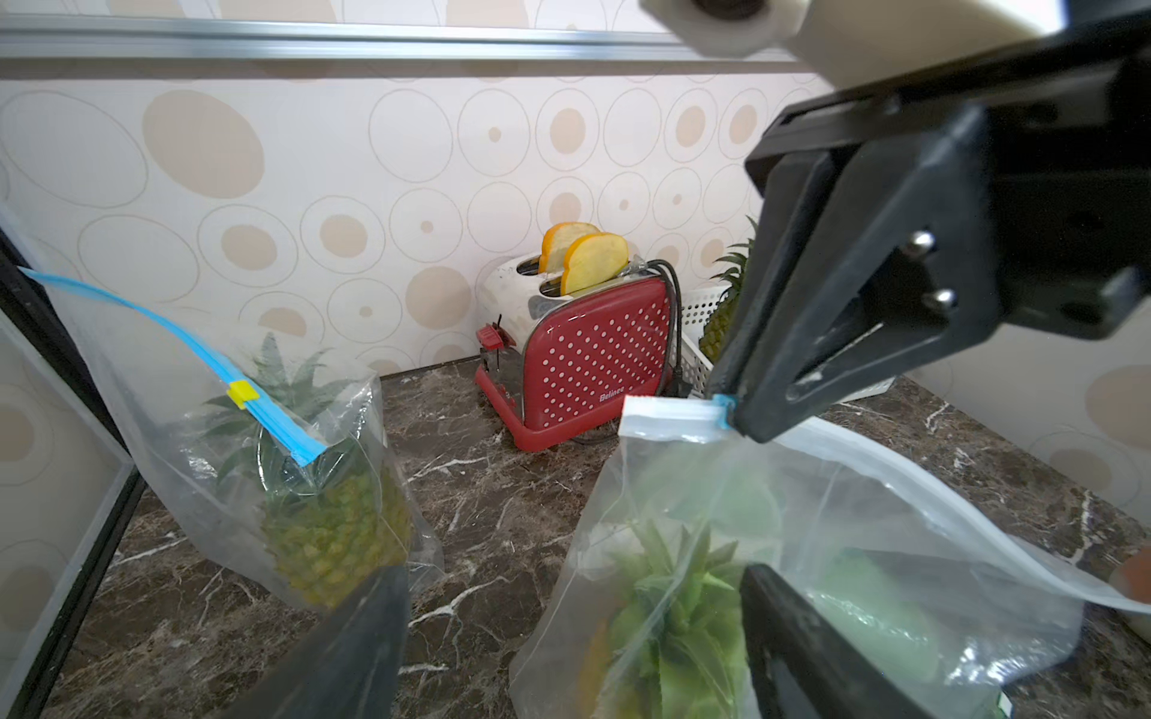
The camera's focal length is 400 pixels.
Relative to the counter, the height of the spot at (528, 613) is 0.0 cm.
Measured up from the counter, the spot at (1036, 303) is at 37.0 cm.
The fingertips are 32.3 cm off the counter.
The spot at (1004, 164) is 40.0 cm above the counter.
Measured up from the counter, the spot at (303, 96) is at 36.5 cm.
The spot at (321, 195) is 26.1 cm above the counter.
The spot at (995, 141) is 40.5 cm above the counter.
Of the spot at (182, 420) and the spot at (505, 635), the spot at (182, 420) is higher.
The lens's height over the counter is 42.1 cm.
